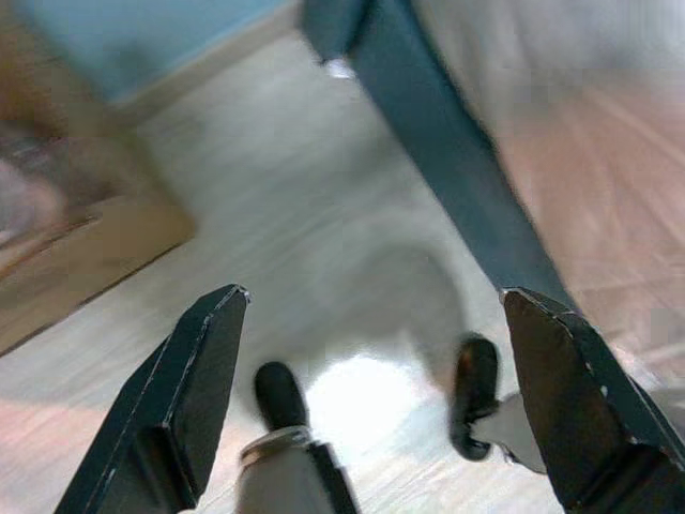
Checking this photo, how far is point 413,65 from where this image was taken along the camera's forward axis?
1.760 feet

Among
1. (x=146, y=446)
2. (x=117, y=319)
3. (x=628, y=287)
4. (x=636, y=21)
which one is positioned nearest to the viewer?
(x=146, y=446)

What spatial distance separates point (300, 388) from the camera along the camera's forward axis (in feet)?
2.15

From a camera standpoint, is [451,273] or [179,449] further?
[451,273]

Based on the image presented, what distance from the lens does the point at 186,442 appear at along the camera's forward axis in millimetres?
72

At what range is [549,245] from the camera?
51.6 centimetres

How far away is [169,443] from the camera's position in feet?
0.22

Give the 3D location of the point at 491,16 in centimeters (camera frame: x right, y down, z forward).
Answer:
(13.7, -22.2, 40.5)

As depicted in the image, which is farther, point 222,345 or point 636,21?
point 636,21

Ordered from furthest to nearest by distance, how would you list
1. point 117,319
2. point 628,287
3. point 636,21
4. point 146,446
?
point 117,319 > point 628,287 > point 636,21 > point 146,446

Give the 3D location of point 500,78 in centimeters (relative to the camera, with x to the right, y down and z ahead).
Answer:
(15.5, -17.6, 43.5)

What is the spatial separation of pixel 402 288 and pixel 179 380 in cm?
65.2

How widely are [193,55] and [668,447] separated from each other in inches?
27.61

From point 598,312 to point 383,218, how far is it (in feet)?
1.11

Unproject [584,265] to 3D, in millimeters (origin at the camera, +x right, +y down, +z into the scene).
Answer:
(270, 11, 490)

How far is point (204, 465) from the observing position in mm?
80

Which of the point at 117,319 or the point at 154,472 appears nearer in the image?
the point at 154,472

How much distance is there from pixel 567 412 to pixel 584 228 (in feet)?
1.45

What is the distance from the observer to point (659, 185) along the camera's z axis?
377mm

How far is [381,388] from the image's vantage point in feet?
2.25

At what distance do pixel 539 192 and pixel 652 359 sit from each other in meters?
0.23

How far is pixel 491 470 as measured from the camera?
701mm

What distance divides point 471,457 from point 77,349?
607 millimetres
